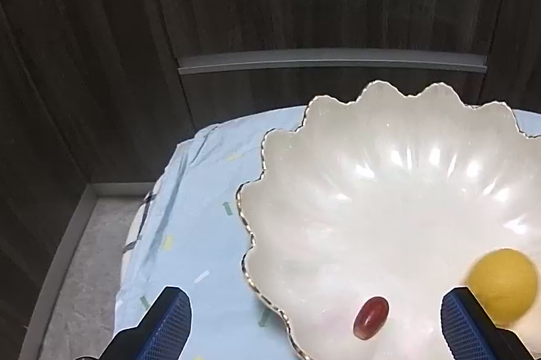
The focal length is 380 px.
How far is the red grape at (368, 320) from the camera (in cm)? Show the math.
True span ≈ 3.4 cm
Opposite edges: (358, 338), (384, 297)
Span in pixels = sqrt((384 - 358)^2 + (338 - 297)^2) = 49 px
Depth = focal length * true span / span in pixels = 380 * 3.4 / 49 = 26.4 cm
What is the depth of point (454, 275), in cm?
28.3
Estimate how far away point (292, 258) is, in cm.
27.6
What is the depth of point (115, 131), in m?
0.78
